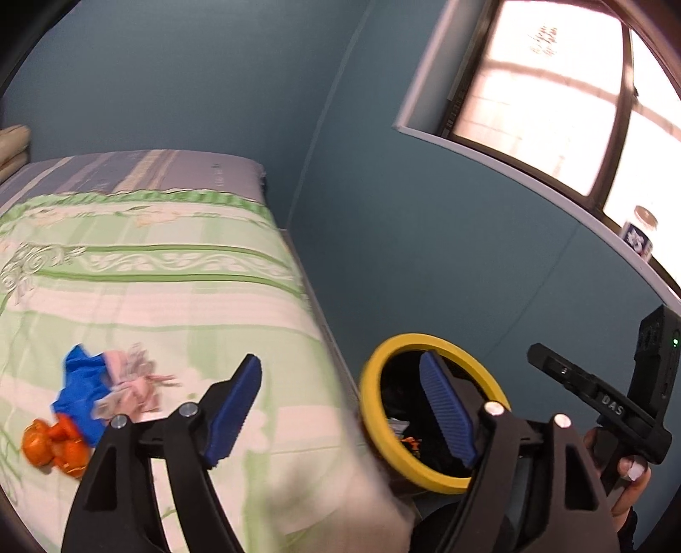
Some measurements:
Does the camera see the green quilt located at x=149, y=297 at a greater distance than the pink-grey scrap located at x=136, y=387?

yes

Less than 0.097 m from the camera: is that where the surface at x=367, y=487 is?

no

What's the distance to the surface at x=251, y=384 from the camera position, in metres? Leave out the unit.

0.098

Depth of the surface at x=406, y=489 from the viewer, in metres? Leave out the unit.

0.249

